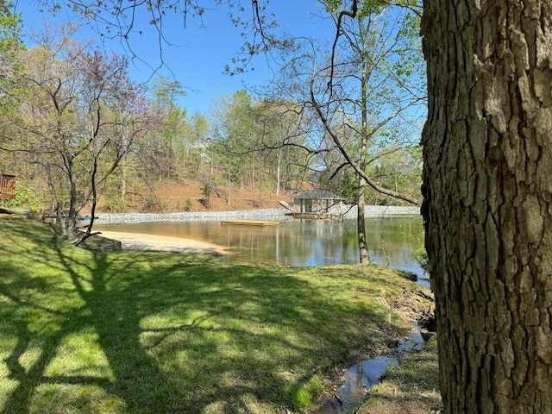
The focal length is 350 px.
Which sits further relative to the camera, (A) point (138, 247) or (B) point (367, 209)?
(B) point (367, 209)

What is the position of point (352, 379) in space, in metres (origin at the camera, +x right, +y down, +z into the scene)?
(0.75, 1.69, 3.42)

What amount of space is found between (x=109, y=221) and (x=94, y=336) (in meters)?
24.9

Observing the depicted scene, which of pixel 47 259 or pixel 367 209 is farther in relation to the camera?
pixel 367 209

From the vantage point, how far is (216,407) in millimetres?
2537

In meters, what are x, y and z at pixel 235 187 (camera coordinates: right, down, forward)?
(-4.94, -2.39, 43.03)

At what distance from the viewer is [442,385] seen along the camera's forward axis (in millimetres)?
961

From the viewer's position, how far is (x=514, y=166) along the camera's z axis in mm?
750

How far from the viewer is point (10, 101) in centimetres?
1016

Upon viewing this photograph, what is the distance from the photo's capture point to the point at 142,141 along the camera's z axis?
8.57 metres

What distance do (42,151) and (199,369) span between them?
7558 millimetres

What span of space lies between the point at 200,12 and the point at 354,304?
416 cm

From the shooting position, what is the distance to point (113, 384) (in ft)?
8.75

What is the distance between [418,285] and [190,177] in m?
38.0

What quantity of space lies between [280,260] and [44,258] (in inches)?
282

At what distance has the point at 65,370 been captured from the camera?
279cm

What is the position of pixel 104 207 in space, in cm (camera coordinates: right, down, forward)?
(-1453, 4, 2966)

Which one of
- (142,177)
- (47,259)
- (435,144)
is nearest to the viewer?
(435,144)

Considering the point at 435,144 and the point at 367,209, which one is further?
the point at 367,209

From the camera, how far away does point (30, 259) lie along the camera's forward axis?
6.18 meters

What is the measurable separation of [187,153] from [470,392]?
4517 cm

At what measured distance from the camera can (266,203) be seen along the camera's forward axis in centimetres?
4125

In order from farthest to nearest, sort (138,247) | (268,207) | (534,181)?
1. (268,207)
2. (138,247)
3. (534,181)
